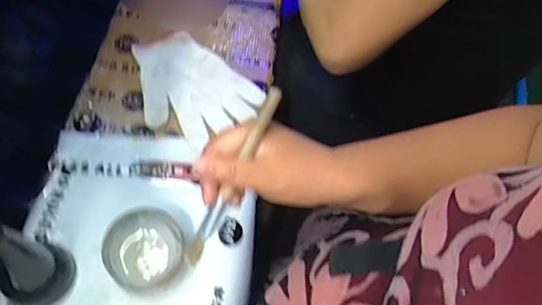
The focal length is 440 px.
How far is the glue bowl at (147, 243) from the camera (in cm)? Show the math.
Opposite edges: (142, 207), (142, 290)
True span parallel to the image plane ~ 8.8 cm
Span in the image = 290 - 207 = 83 px
Distance = focal length * true span / span in the image = 440 * 8.8 / 83 = 46.7 cm
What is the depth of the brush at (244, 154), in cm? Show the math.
Opposite edges: (279, 88), (189, 264)
True span parallel to the image plane ~ 15.5 cm
Span in the image = sqrt((279 - 189)**2 + (264 - 88)**2) = 198 px
Distance = focal length * true span / span in the image = 440 * 15.5 / 198 = 34.4 cm
